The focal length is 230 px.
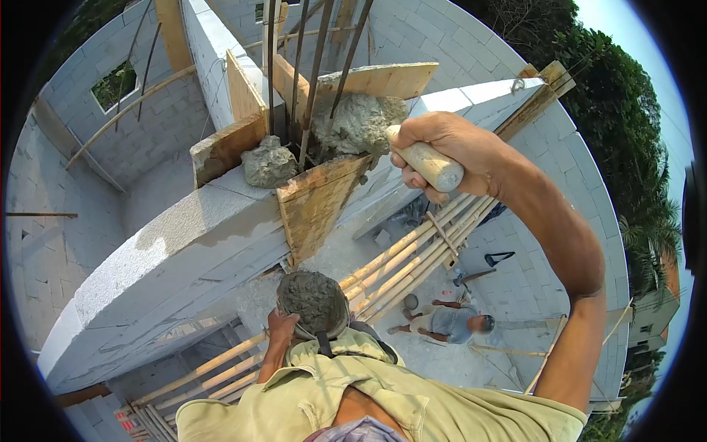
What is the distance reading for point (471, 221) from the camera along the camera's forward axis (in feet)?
6.299

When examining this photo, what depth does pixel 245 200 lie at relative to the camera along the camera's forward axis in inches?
12.06

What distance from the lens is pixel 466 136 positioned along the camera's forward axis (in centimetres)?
16.1

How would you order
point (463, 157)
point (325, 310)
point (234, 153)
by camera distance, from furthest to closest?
point (325, 310)
point (234, 153)
point (463, 157)

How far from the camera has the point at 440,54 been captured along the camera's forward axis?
1.990m

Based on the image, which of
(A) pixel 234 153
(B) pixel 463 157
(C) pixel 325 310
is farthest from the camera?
(C) pixel 325 310

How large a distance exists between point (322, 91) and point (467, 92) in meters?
0.519

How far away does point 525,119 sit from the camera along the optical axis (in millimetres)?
1610

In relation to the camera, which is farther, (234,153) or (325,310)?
(325,310)

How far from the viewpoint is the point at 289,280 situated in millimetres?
678

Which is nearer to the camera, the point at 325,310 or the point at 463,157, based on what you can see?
the point at 463,157

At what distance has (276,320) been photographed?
51.4 centimetres

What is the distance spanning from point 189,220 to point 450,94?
66.9 centimetres

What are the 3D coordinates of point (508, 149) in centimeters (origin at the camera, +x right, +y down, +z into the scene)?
(13.3, -6.1, 15.7)

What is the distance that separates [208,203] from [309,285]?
0.502m

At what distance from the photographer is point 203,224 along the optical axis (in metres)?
0.278

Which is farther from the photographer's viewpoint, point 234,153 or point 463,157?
point 234,153

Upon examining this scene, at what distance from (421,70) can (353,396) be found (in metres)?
0.563

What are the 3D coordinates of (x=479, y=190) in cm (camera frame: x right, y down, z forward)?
(12.1, -2.8, 19.6)

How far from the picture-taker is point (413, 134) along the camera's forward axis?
0.646 ft

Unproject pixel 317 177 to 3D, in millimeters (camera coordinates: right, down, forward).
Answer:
(-54, -62, 324)

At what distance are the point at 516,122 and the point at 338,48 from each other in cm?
305.9

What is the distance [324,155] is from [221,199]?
0.183m
